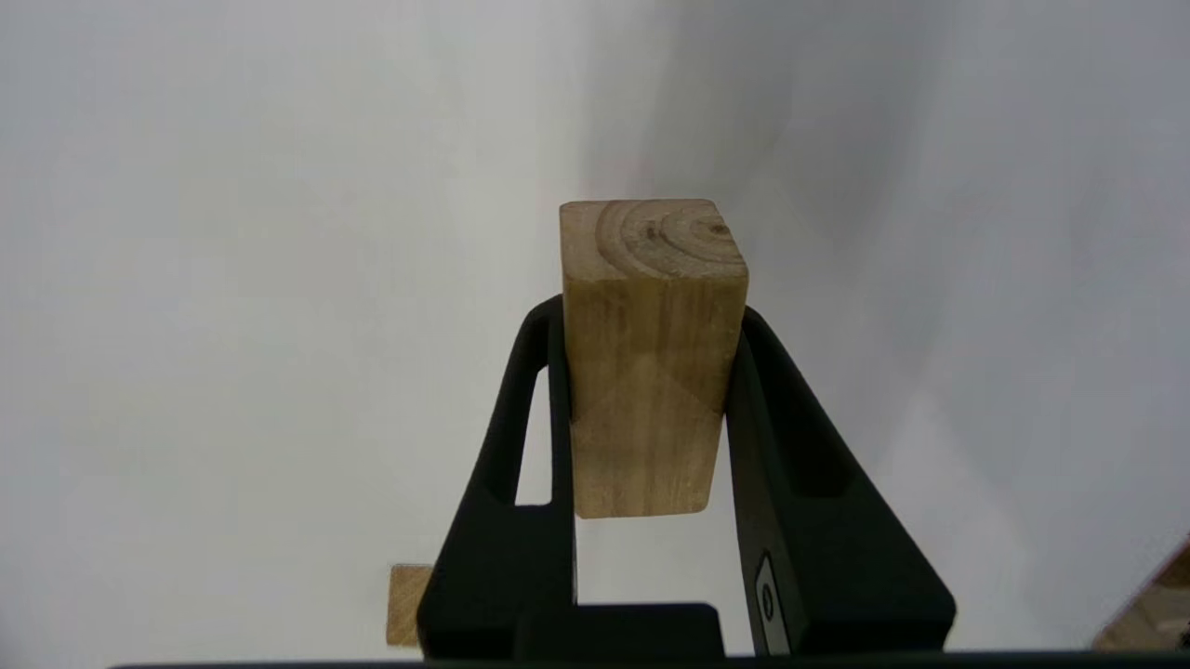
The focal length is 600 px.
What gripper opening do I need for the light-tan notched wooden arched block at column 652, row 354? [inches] Just about 1.1 inches.
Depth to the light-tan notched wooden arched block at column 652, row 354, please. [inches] The depth is 4.0 inches.
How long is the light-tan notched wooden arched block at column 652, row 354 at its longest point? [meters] Around 0.065 meters, longest side.
